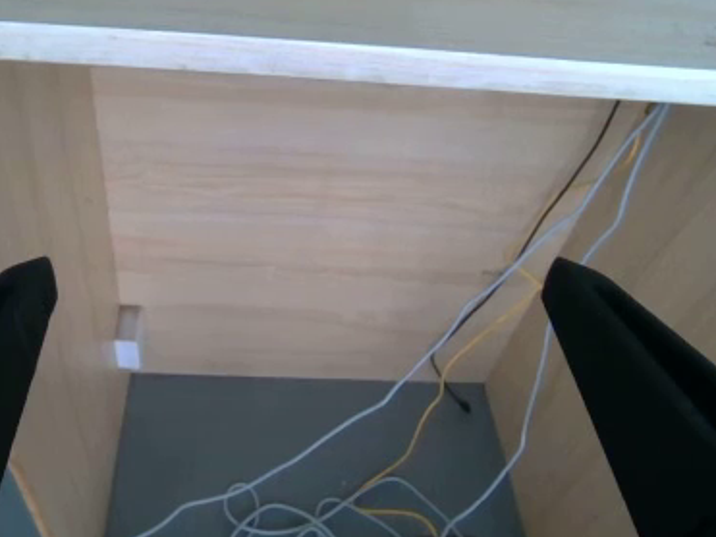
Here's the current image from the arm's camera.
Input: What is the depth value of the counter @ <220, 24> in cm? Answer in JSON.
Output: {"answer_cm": 30.4}
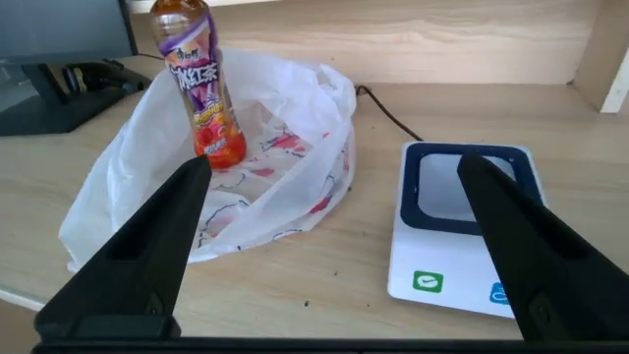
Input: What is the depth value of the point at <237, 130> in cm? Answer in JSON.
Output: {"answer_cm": 41.6}
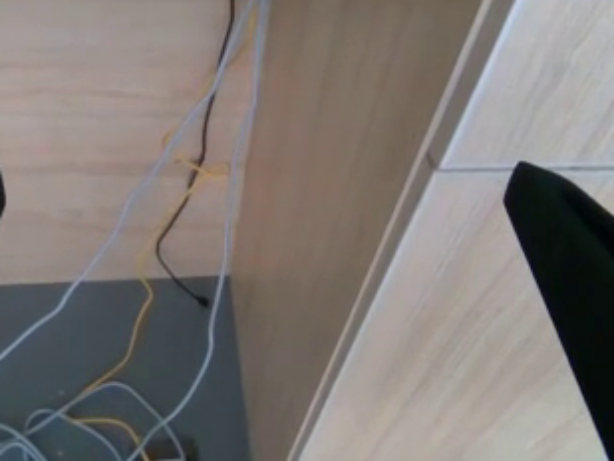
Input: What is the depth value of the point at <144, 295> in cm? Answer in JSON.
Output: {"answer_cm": 128.5}
